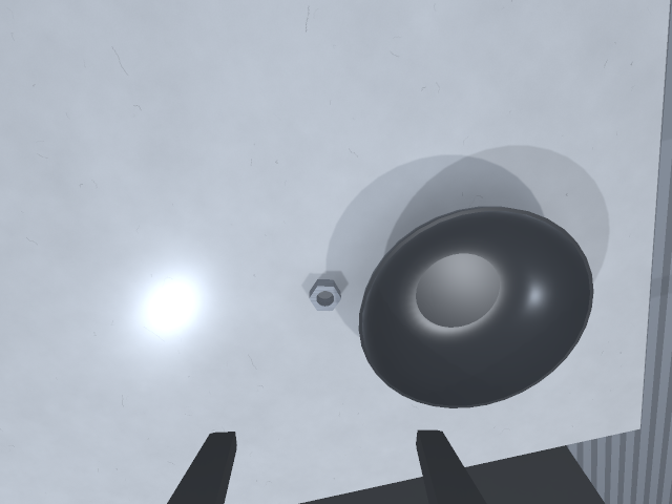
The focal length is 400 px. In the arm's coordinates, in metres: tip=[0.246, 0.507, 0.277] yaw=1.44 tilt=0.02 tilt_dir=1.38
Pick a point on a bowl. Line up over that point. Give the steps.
Bowl: at (475, 307)
Going straight down, the gripper lands at: (320, 199)
Error right in the picture ≈ 0.149 m
Error up in the picture ≈ -0.107 m
Picture right, in the arm's axes = (cos(yaw), sin(yaw)) = (cos(1.44), sin(1.44)) = (0.130, 0.991)
Picture up, in the arm's axes = (-sin(yaw), cos(yaw)) = (-0.991, 0.130)
Move = error right × picture right + error up × picture up = 0.149 × (0.130, 0.991) + (-0.107) × (-0.991, 0.130) = (0.125, 0.134) m
Target = tip + move = (0.246, 0.507) + (0.125, 0.134) = (0.371, 0.641) m
Length of the move = √(0.125² + 0.134²) = 0.183 m
Lined up already (within 0.02 m)? 0.183 ≥ 0.02, so no
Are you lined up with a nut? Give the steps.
Nut: at (328, 301)
Going straight down, the gripper lands at: (320, 199)
Error right in the picture ≈ 0.007 m
Error up in the picture ≈ -0.098 m
Picture right, in the arm's axes = (cos(yaw), sin(yaw)) = (cos(1.44), sin(1.44)) = (0.130, 0.991)
Picture up, in the arm's axes = (-sin(yaw), cos(yaw)) = (-0.991, 0.130)
Move = error right × picture right + error up × picture up = 0.007 × (0.130, 0.991) + (-0.098) × (-0.991, 0.130) = (0.098, -0.006) m
Target = tip + move = (0.246, 0.507) + (0.098, -0.006) = (0.344, 0.501) m
Length of the move = √(0.098² + (-0.006)²) = 0.098 m
Lined up (within 0.02 m)? 0.098 ≥ 0.02, so no
